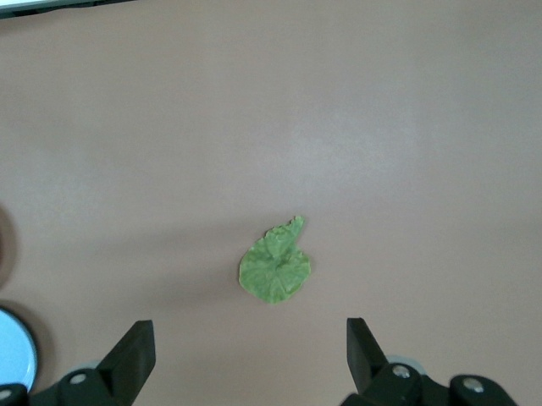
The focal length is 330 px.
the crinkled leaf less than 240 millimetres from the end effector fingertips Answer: No.
